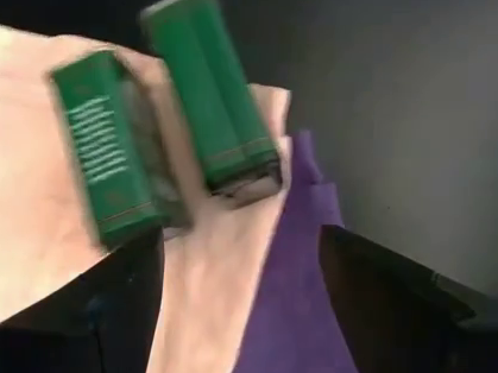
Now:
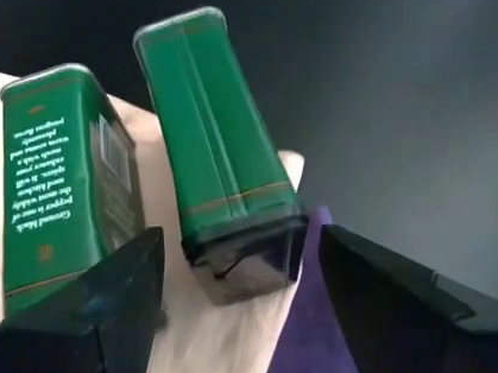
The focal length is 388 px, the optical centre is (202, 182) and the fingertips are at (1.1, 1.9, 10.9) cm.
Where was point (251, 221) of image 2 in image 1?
[248, 164]
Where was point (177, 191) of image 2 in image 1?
[196, 146]
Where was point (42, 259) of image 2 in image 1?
[112, 200]
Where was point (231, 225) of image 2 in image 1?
[234, 167]
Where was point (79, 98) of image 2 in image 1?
[111, 76]
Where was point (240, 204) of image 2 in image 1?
[240, 153]
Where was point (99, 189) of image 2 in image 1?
[140, 145]
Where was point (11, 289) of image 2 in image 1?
[98, 219]
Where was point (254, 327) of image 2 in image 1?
[257, 222]
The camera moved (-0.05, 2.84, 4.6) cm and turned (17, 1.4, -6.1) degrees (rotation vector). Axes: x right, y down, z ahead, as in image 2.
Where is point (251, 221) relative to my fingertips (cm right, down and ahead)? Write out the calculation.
In image 1: (248, 164)
Lens distortion: small
Without the rotation = (248, 164) rotated by (-17, -1.4, 6.1) degrees = (235, 286)
Shift in y = 286 - 221 = 65 px
Pixels from centre = 286 - 182 = 104 px
Depth = (focal length × move down - pixels from centre × move ahead) / shift = (388 × 2.84 - 104 × 4.6) / 65 = (1101.92 - 478.4) / 65 = 623.52 / 65 = 9.6 cm
Right of the camera = (x - centre x) × depth / focal length = (251 - 202) × 9.6 / 388 = 1.2 cm
Down from the camera = (y - centre y) × depth / focal length = (221 - 182) × 9.6 / 388 = 1.0 cm
From the fingertips = (right, down, depth) - fingertips = (1.2, 1.0, 9.6) - (1.1, 1.9, 10.9) = (0.1, -0.9, -1.3) cm
Between the fingers? maybe
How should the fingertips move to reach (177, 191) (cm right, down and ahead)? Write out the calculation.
In image 1: (196, 146)
Lens distortion: small
Without the rotation = (196, 146) rotated by (-17, -1.4, 6.1) degrees = (184, 261)
Shift in y = 261 - 191 = 70 px
Pixels from centre = 261 - 182 = 79 px
Depth = (focal length × move down - pixels from centre × move ahead) / shift = (388 × 2.84 - 79 × 4.6) / 70 = (1101.92 - 363.4) / 70 = 738.52 / 70 = 10.6 cm
Right of the camera = (x - centre x) × depth / focal length = (177 - 202) × 10.6 / 388 = -0.7 cm
Down from the camera = (y - centre y) × depth / focal length = (191 - 182) × 10.6 / 388 = 0.2 cm
From the fingertips = (right, down, depth) - fingertips = (-0.7, 0.2, 10.6) - (1.1, 1.9, 10.9) = (-1.8, -1.7, -0.3) cm
Between the fingers? maybe
